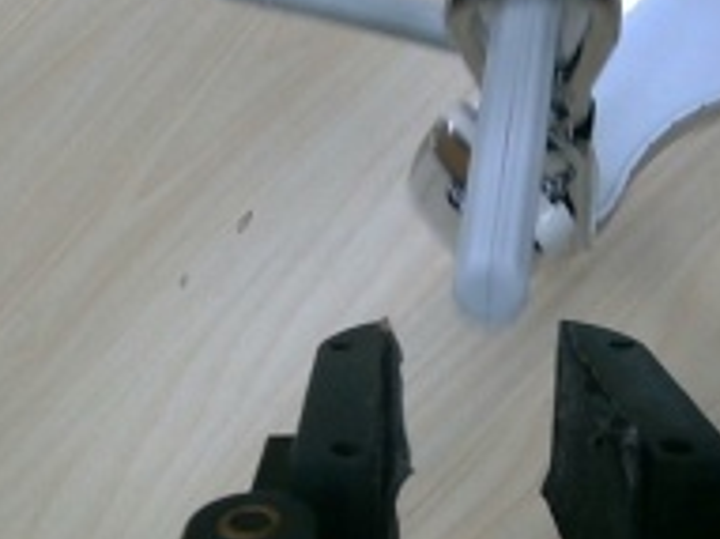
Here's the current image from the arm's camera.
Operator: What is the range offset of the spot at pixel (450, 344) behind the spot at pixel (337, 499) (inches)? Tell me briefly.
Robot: Around 8.7 inches deeper.
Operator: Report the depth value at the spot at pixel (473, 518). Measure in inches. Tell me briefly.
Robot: Estimated at 11.4 inches.
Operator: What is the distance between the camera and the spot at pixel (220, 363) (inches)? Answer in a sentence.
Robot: The depth is 12.4 inches.
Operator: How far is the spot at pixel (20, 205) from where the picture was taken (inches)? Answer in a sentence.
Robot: The camera is 13.2 inches from the spot at pixel (20, 205).
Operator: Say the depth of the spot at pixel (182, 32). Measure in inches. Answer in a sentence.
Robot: I'd estimate 12.7 inches.
